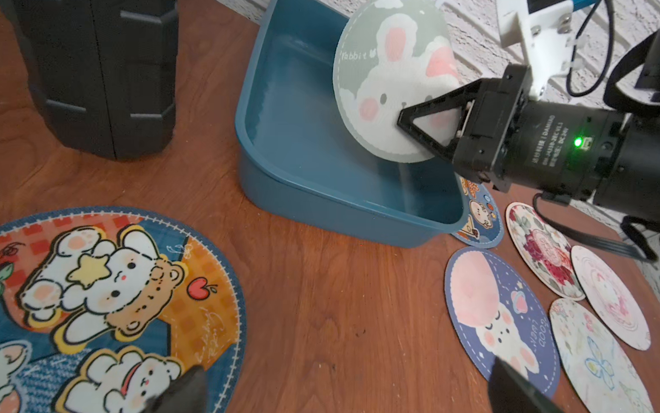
Give an estimate of the distance between point x=621, y=339 and point x=365, y=399. In inches, please. No need to be exact.
18in.

Of point x=471, y=231 and point x=304, y=192, which has the smaller depth?
Point x=304, y=192.

Need the closer of point x=347, y=172 and point x=90, y=84 to the camera.
Point x=90, y=84.

Can you tell how far point x=365, y=399 is from the camera, in inches? No need to be exact.
9in.

Can you tell how far point x=621, y=339 is from the camera, in inches? No need to be exact.
16in.

How far from point x=90, y=84 is point x=555, y=289, in inches? No need to be exact.
22in.

What depth would a depth sensor at the camera report for point x=555, y=289, in inches? No need to be exact.
16in.

what's the real distance point x=304, y=192 to point x=347, y=172
In inches, please. No need to be exact.
5in.

